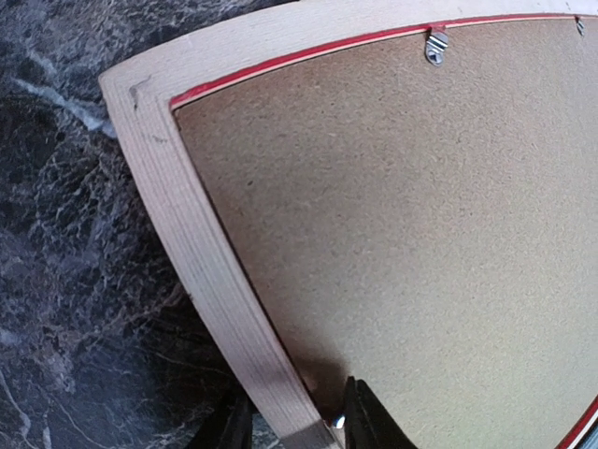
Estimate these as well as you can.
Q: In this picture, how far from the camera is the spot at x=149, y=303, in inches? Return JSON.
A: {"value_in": 3.6}
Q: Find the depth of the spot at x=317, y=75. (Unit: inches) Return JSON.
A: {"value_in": 3.7}
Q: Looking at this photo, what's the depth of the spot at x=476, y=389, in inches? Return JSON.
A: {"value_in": 4.4}
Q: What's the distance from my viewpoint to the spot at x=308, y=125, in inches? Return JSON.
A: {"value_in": 3.7}
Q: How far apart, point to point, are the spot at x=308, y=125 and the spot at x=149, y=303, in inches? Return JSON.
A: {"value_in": 2.9}
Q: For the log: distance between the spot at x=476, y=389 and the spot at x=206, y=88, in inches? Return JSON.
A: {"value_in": 6.1}
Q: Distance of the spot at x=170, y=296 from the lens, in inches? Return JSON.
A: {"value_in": 3.7}
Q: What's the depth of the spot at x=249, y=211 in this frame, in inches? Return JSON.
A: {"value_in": 3.6}
